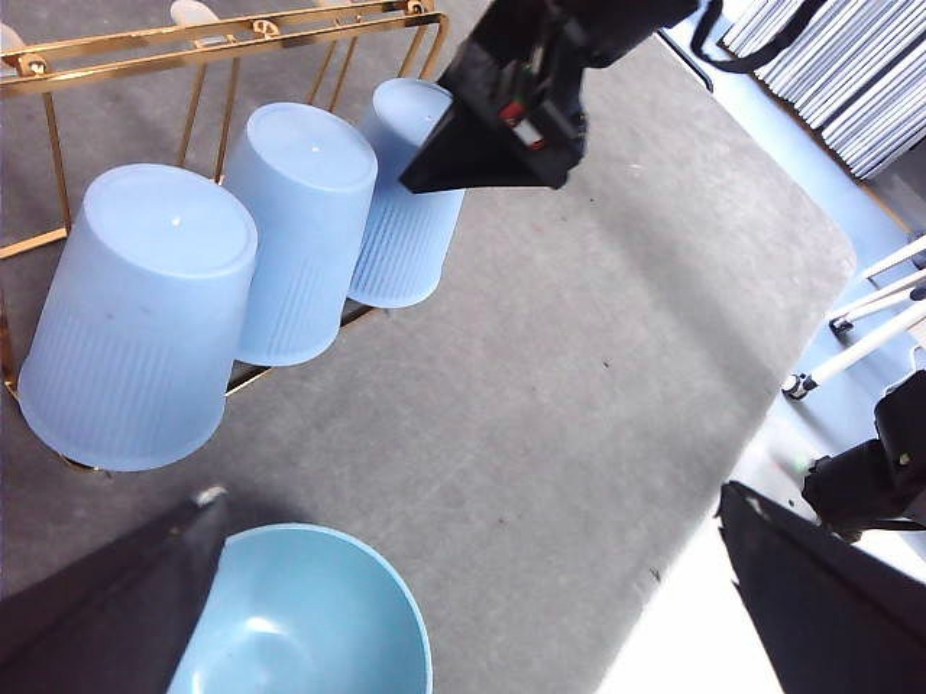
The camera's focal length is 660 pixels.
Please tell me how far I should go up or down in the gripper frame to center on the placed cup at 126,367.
down: 21 millimetres
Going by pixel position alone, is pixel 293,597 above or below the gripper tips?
below
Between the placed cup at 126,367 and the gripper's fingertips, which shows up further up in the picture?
the placed cup at 126,367
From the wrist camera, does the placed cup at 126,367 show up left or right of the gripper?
left
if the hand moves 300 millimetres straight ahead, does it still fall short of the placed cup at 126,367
no
